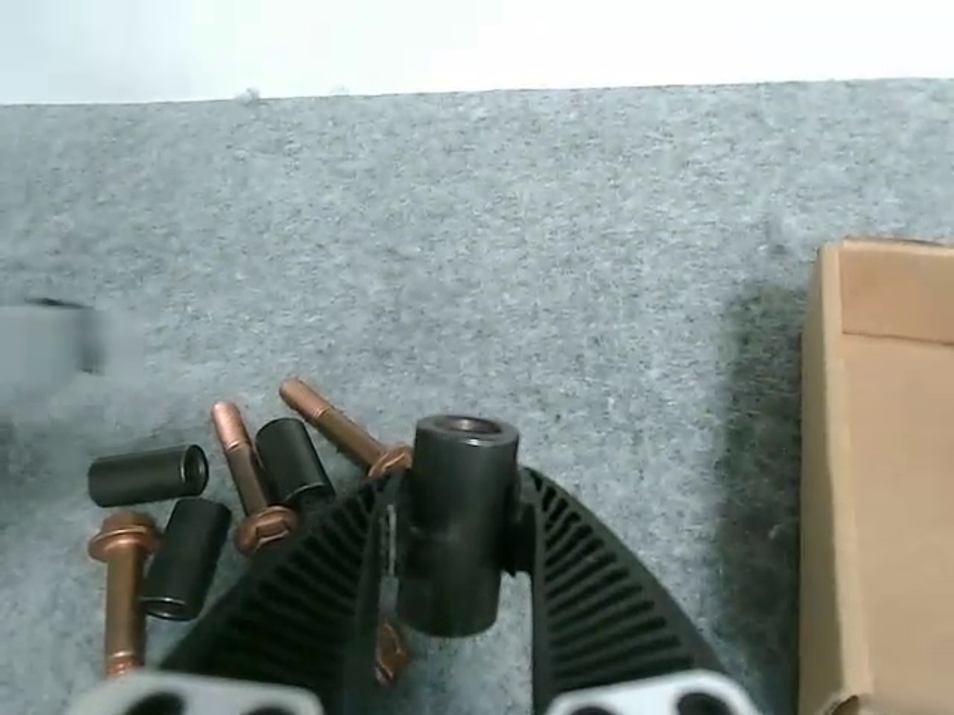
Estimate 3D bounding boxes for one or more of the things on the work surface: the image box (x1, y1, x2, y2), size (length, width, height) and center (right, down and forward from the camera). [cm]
copper bolt: [212, 402, 297, 556], [6.8, 1.8, 1.5], [-7.9, 3.8, 23.0] cm

